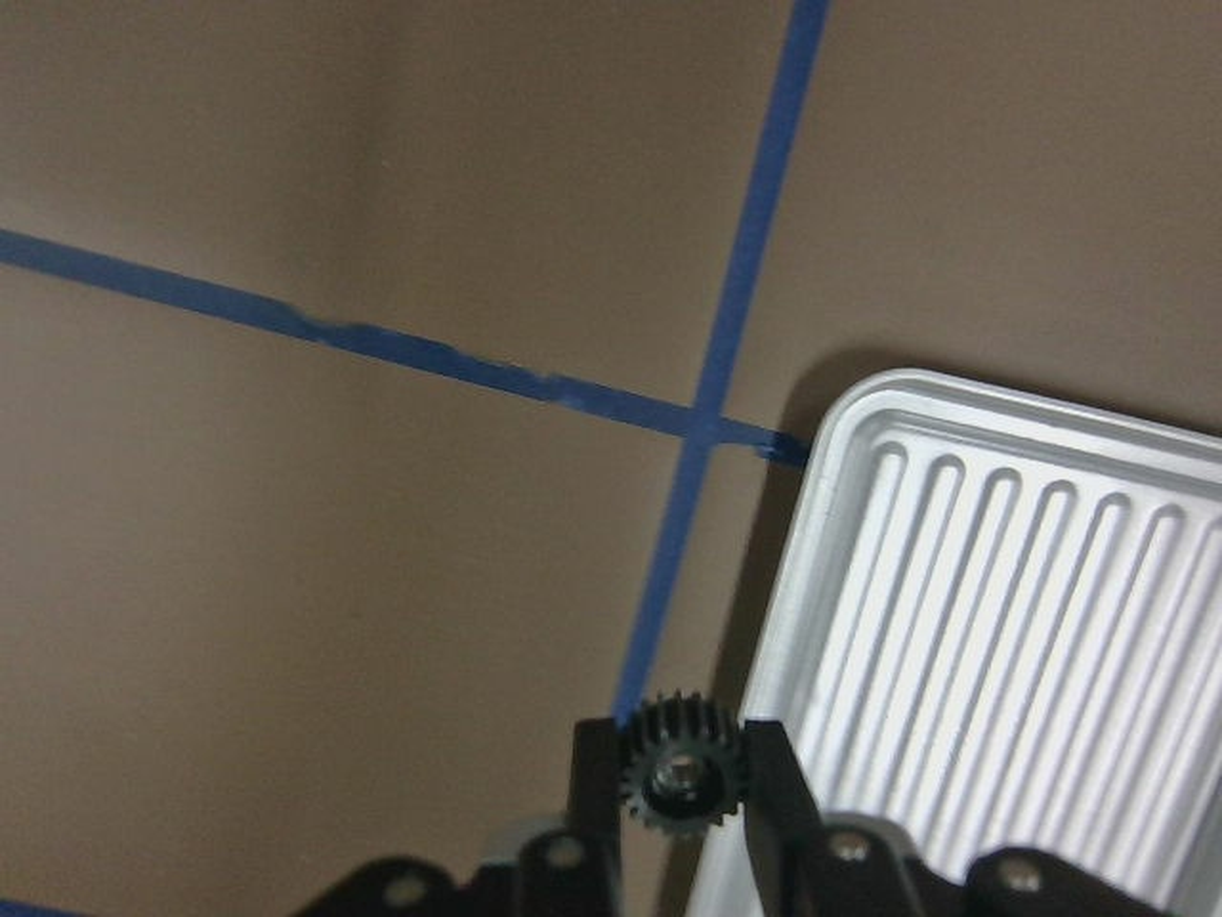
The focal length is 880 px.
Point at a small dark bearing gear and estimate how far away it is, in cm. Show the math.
Location: (684, 759)
Opposite edges: (683, 698), (683, 835)
Apparent size = 835 − 698 = 137 px
Real size ≈ 2.2 cm
Distance from the camera = focal length × real size ÷ apparent size = 880 × 2.2 ÷ 137 = 14.1 cm
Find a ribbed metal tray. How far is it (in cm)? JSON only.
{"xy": [990, 654], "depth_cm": 31.1}
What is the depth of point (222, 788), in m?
0.314
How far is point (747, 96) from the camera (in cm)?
26.4
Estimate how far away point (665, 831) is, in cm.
14.7
